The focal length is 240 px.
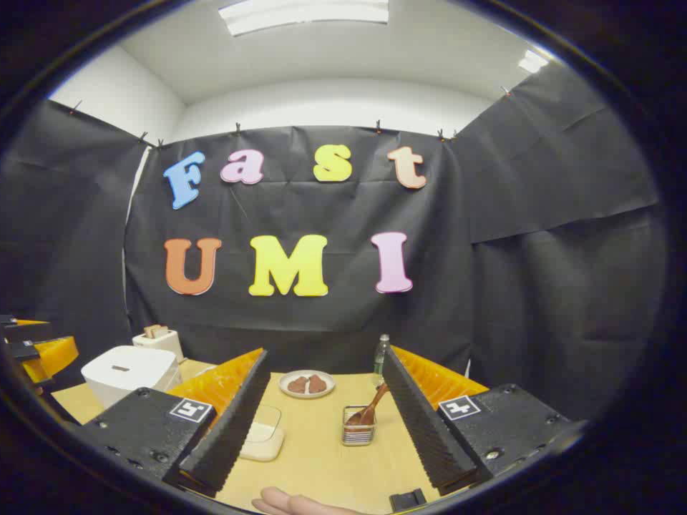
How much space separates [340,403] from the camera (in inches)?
23.43

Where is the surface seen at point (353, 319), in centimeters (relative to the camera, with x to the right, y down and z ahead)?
(4.6, 30.5, 96.6)

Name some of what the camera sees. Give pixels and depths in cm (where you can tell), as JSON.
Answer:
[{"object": "shallow container", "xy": [265, 440]}, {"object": "plate", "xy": [308, 385], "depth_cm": 70.2}, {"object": "chopstick holder", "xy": [356, 428], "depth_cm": 36.7}]

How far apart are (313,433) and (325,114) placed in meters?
1.949

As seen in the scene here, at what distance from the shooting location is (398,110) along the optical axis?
1.428 metres

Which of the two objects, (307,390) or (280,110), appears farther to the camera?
(280,110)

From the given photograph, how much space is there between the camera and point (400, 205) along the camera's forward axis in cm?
110.7

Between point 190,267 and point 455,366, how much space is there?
1.417m

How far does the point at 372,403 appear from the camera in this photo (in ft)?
1.410

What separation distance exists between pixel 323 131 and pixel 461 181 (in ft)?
2.873

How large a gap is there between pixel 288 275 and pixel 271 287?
9.7 centimetres

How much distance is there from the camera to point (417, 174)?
1.163 m

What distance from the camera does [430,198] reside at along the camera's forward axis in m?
1.098

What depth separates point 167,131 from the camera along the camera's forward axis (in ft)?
3.790

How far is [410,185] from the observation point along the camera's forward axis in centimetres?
113.5

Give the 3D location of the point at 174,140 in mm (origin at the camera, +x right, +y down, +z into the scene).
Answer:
(-1220, -1009, 1128)

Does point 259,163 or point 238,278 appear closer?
point 238,278

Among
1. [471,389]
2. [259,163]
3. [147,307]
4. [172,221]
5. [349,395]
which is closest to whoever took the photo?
[471,389]
